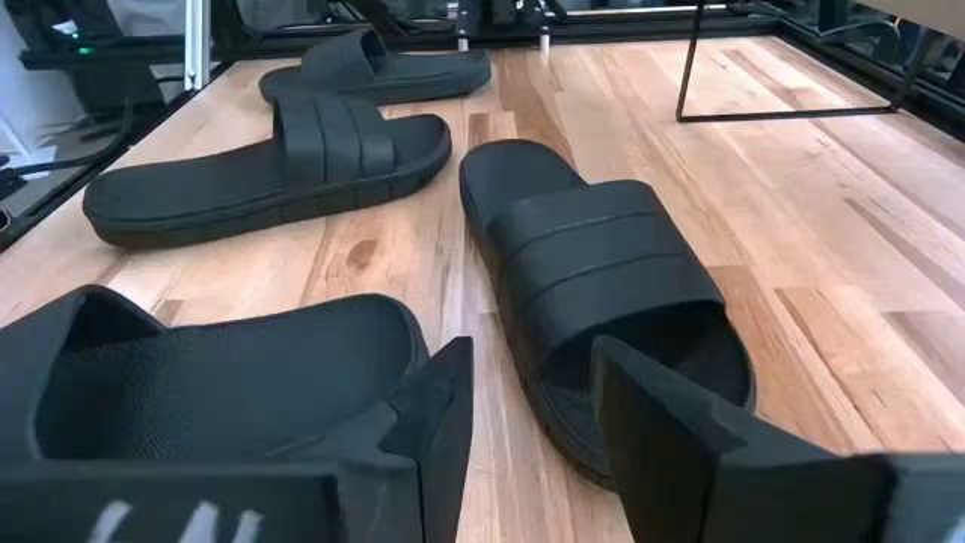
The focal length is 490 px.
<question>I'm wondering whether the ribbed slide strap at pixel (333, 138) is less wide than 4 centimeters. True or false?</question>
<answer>false</answer>
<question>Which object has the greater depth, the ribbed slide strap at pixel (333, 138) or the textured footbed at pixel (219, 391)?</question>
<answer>ribbed slide strap</answer>
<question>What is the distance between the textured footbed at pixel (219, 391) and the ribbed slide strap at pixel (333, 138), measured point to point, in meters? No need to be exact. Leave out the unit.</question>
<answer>0.19</answer>
